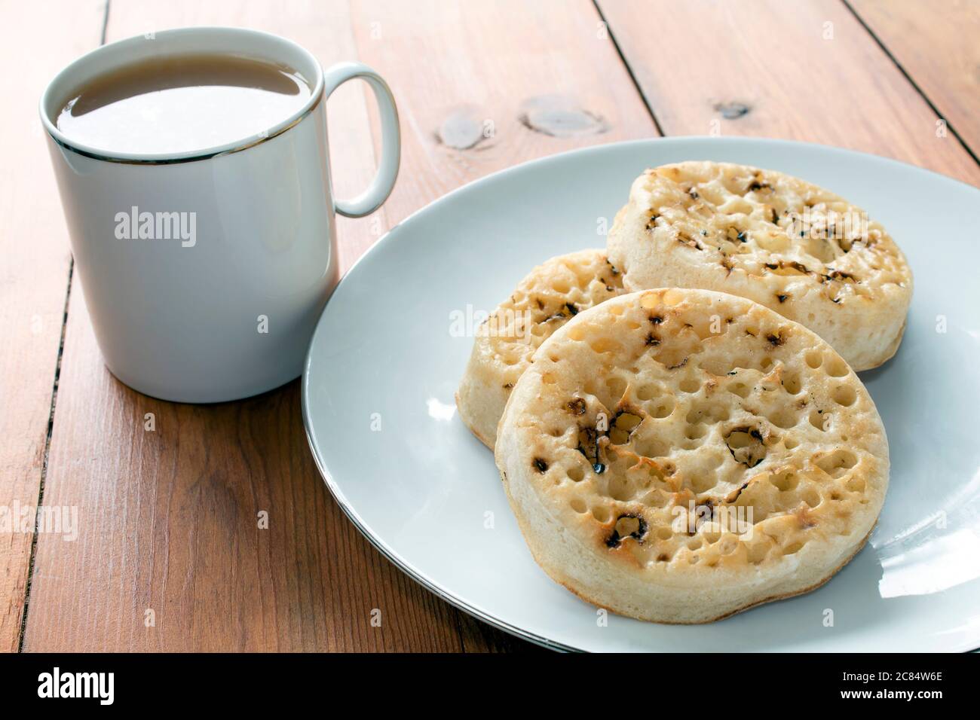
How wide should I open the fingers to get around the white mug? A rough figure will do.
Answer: 8 centimetres
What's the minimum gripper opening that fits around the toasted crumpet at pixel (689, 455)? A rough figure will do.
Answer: 10 centimetres
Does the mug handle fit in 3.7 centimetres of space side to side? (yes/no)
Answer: yes
